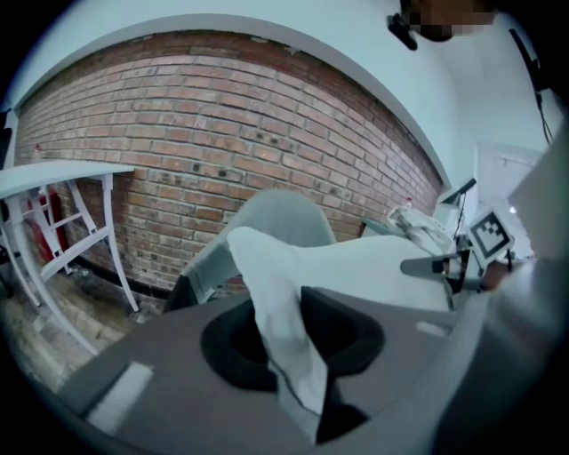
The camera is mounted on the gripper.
Any idea how far the surface at 222,226 is from the surface at 196,184?
Looks like 20.6 cm.

Is a chair in the frame? Yes or no?
yes

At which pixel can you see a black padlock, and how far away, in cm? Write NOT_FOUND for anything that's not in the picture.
NOT_FOUND

